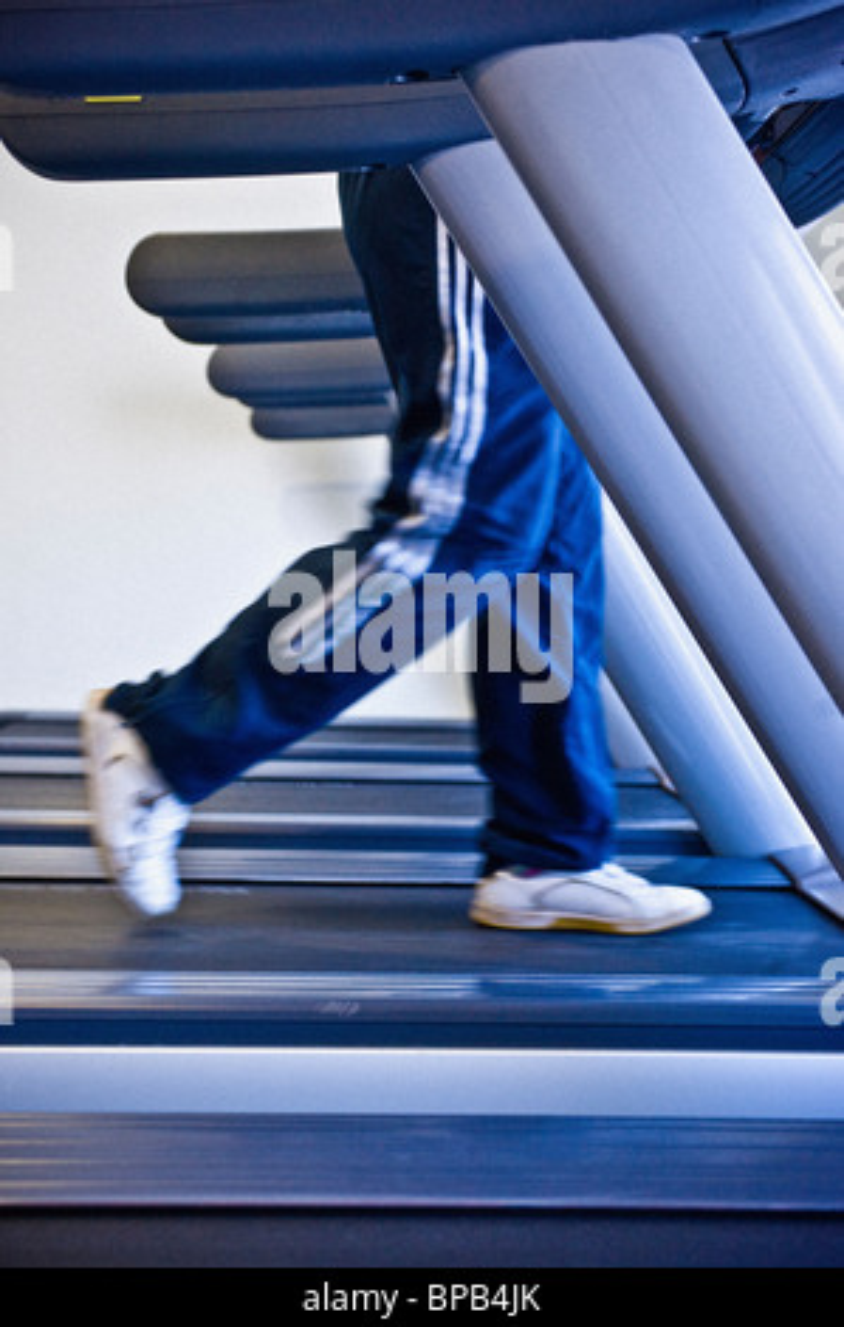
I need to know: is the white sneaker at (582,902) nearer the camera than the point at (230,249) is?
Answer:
Yes
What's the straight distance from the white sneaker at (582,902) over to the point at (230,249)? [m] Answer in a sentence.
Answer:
The distance from the white sneaker at (582,902) to the point at (230,249) is 1.25 m.
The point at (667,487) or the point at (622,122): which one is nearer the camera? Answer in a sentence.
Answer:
In this photo, of the point at (667,487) and the point at (622,122), the one closer to the camera is the point at (622,122).
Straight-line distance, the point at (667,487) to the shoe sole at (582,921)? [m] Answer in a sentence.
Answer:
The actual distance between the point at (667,487) and the shoe sole at (582,921) is close to 0.59 m.
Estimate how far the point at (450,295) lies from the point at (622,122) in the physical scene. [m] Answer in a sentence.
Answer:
As the crow flies, the point at (622,122) to the point at (450,295) is 0.61 m.
